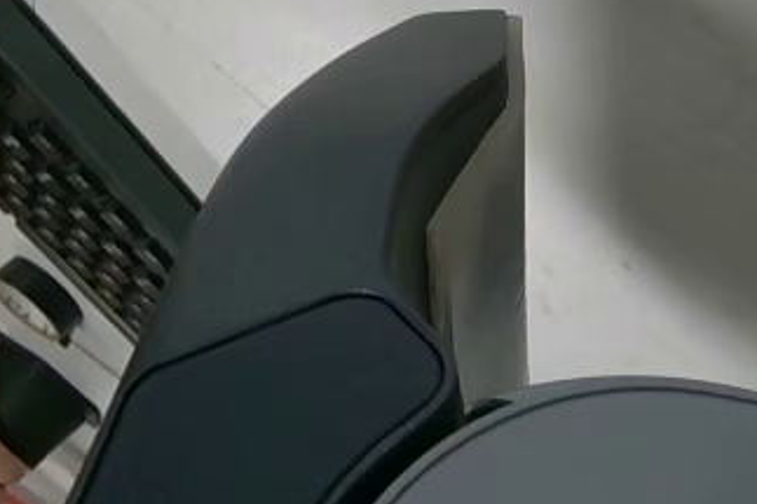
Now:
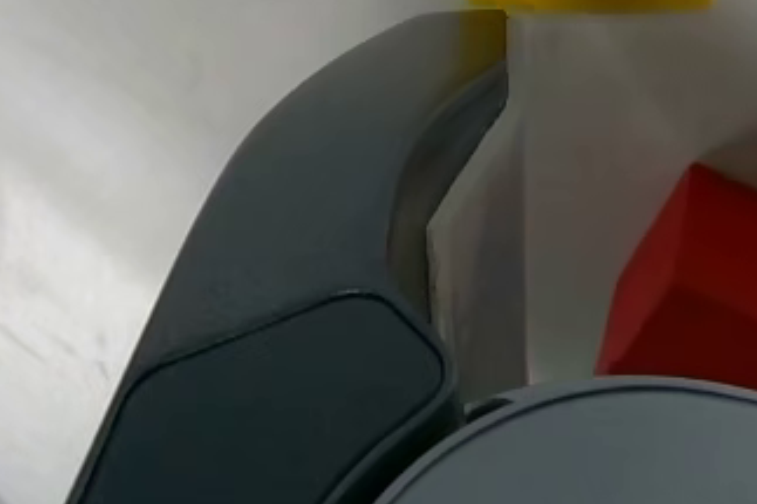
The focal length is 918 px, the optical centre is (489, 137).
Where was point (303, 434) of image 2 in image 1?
on the gripper
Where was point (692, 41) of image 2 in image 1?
out of view
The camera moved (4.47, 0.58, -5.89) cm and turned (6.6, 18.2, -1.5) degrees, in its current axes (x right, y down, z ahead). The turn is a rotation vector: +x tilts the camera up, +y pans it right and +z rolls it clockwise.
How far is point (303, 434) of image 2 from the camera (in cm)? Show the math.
Same point in image 1: it moves with the camera, so can't triangulate
Depth: about 6.7 cm
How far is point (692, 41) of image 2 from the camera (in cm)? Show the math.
Same point in image 1: out of view, so can't triangulate
Depth: about 17.5 cm
